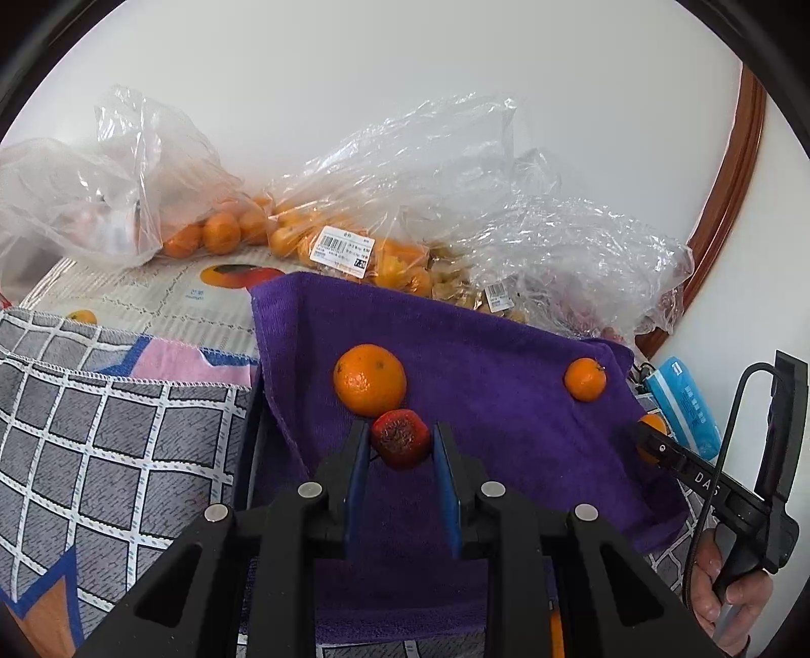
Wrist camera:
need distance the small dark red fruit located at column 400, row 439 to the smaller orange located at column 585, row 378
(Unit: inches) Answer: 8.7 in
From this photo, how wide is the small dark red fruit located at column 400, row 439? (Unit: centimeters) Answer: 2.1 cm
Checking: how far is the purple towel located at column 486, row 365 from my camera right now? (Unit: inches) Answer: 9.9 in
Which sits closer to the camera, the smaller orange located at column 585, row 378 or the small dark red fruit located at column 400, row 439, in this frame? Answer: The small dark red fruit
